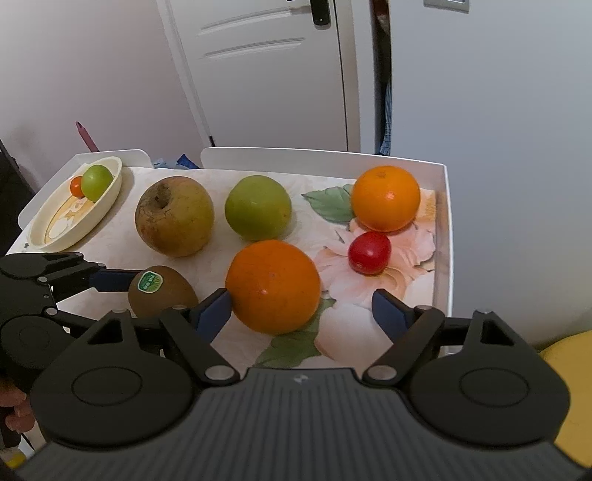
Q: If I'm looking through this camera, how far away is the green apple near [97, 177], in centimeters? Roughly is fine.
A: 30
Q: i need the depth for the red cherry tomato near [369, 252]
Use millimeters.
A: 188
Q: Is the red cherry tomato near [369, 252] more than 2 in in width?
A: No
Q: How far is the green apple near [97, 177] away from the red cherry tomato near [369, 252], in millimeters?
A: 359
